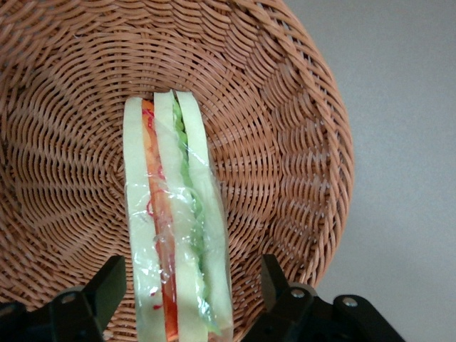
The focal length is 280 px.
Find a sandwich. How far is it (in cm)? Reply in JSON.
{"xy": [174, 208], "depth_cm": 14.3}
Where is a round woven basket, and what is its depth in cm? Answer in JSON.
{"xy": [75, 57], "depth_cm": 19.5}
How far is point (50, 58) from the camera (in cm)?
19.4
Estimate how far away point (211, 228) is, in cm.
14.4
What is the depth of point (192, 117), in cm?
17.5
